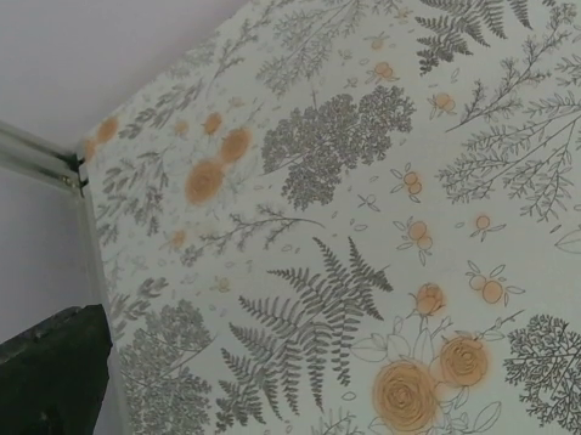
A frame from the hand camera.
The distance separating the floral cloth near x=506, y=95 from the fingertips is 286 millimeters.
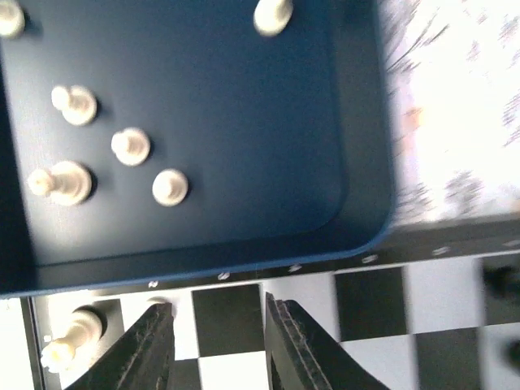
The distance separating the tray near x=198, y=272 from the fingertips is 23 millimeters.
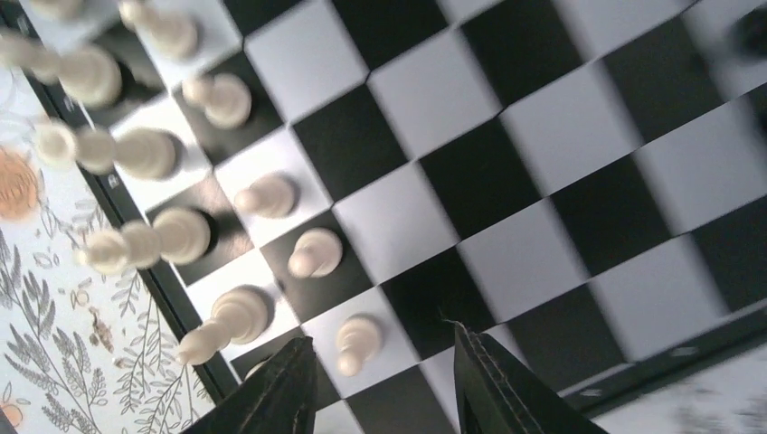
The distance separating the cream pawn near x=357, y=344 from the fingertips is 33 millimeters.
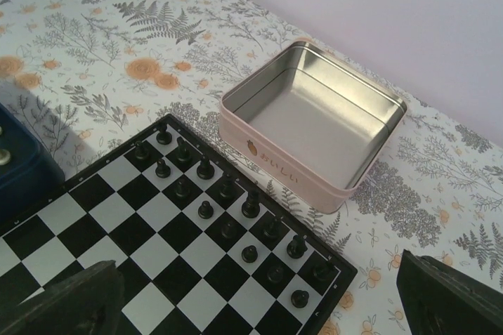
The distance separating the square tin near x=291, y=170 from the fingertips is 242 millimeters.
